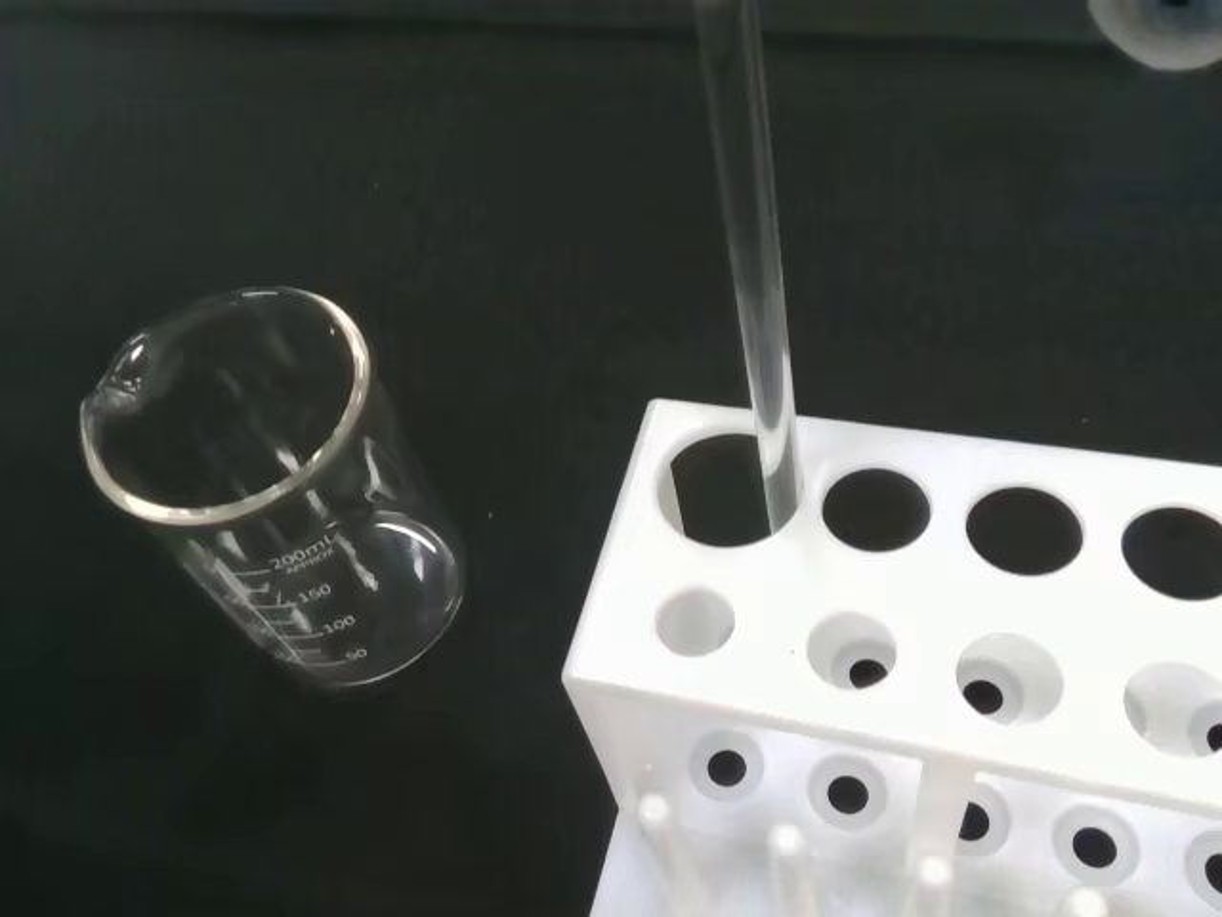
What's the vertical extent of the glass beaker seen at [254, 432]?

0.099 metres

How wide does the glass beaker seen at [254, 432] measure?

0.067 metres

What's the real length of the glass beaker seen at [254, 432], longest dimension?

0.114 metres

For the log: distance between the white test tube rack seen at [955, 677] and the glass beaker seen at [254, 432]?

0.201 metres

